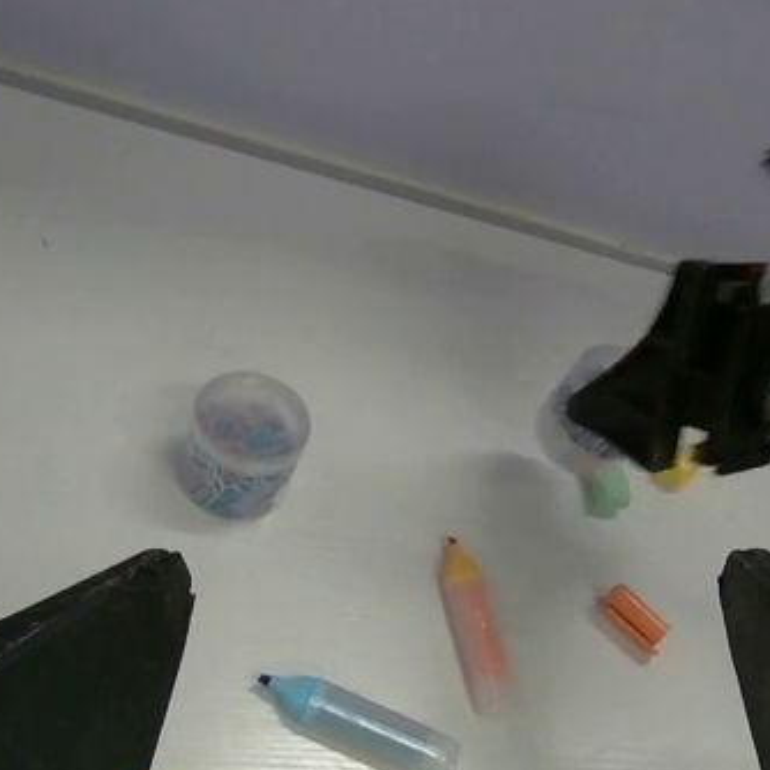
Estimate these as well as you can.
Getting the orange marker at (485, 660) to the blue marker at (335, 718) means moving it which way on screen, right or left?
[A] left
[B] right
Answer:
[A] left
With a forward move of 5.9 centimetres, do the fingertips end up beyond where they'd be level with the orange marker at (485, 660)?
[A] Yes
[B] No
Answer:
[B] No
